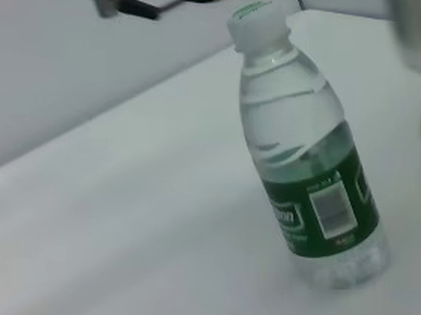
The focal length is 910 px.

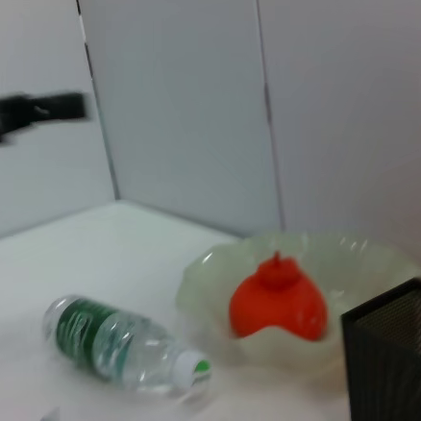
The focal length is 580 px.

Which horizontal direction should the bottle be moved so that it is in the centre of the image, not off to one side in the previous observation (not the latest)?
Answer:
left
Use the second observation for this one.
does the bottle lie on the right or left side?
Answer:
left
